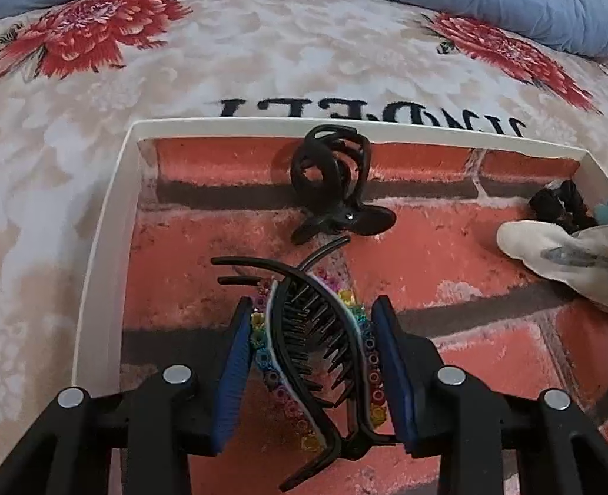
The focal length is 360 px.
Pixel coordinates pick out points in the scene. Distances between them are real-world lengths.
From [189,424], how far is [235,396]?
2.0 cm

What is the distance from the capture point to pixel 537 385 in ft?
0.463

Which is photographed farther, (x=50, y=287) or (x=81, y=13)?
(x=81, y=13)

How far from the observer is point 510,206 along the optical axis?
0.212 metres

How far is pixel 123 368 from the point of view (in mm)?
124

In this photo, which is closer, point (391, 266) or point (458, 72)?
point (391, 266)

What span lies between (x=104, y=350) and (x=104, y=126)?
0.162 m

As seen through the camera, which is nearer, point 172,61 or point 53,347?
point 53,347

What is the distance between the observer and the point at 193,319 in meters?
0.142

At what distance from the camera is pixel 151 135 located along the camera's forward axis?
16.8cm

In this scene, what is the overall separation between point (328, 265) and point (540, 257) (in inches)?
4.68

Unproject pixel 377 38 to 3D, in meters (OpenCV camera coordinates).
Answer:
(0.081, -0.229, 0.349)

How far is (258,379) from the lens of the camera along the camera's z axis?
0.132 metres

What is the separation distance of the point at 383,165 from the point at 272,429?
154 mm

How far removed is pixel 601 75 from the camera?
51.3cm

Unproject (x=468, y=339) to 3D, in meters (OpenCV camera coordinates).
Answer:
(0.076, 0.044, 0.153)

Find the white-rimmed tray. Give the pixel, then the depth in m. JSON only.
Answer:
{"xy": [107, 254], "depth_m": 0.127}

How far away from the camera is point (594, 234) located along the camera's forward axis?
0.545 feet

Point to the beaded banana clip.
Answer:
(313, 361)
